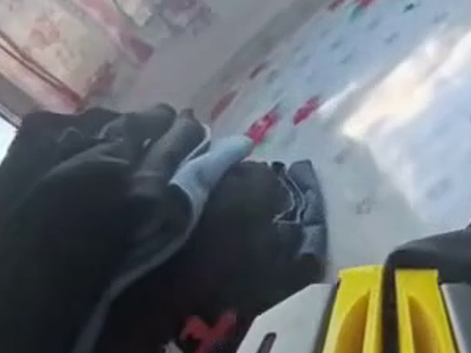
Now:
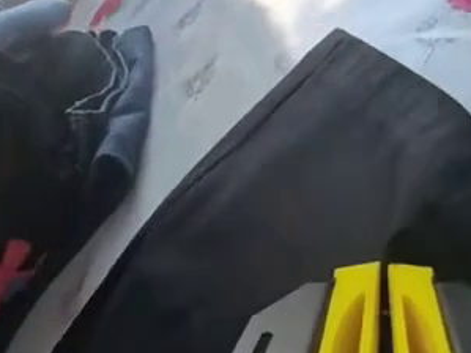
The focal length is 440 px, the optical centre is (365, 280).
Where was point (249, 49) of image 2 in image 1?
[403, 183]
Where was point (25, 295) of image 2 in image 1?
out of view
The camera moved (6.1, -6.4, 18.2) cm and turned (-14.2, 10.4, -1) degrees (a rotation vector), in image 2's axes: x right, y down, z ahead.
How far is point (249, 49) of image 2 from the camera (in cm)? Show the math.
Same point in image 1: (403, 183)
Lens distortion: too large to triangulate
Estimated depth ≈ 38.3 cm
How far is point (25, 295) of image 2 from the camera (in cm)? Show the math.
Same point in image 1: out of view, so can't triangulate
Estimated depth ≈ 42.5 cm
